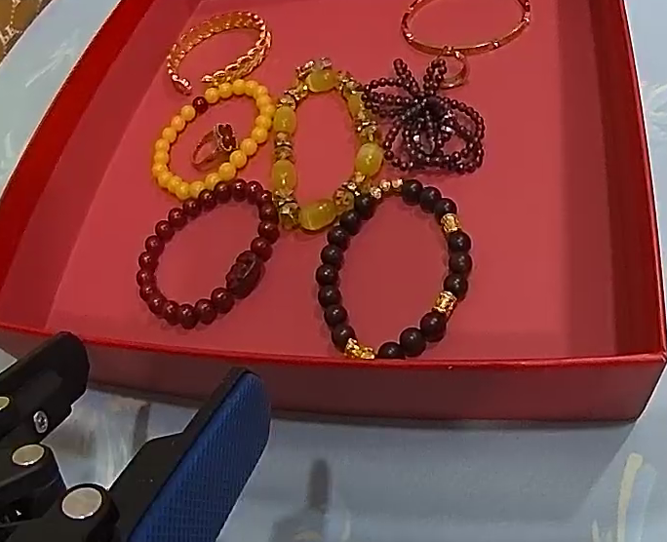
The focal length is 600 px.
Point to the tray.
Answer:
(365, 380)

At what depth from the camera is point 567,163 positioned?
0.207 meters

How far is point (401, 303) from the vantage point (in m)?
0.199

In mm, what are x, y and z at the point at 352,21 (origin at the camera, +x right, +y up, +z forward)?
(5, 125, 291)

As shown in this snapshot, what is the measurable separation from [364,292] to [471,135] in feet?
0.245

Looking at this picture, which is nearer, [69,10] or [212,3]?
[212,3]

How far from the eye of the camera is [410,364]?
5.41 inches

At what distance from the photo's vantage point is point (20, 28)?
0.437 m

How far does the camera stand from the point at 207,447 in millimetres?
91

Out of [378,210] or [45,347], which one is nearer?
[45,347]

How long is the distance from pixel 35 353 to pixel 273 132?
152 millimetres

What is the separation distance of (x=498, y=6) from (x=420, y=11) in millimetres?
39

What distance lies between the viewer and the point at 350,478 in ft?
0.585

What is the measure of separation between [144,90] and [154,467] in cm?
26.6

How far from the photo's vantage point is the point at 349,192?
8.82 inches

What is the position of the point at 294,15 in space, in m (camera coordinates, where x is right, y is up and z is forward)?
(-0.027, 0.136, 0.309)

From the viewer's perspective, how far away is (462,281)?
7.55 inches

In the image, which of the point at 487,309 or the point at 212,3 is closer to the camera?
the point at 487,309
